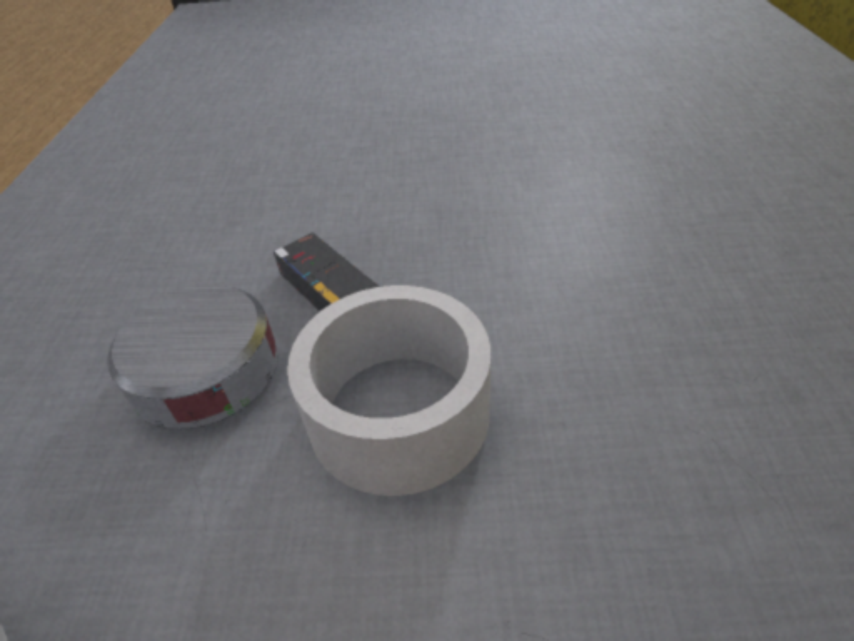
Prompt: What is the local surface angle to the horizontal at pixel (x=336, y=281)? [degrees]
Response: 0

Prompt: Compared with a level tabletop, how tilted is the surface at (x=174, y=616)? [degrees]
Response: 0

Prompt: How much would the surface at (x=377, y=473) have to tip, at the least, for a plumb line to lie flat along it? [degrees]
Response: 0

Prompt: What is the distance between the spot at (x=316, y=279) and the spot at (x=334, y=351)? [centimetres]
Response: 7.2

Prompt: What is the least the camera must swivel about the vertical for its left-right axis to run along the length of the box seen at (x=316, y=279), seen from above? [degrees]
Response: 50

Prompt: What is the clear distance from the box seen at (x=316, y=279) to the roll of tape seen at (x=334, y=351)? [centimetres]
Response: 2.3

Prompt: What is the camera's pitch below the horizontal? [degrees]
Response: 45

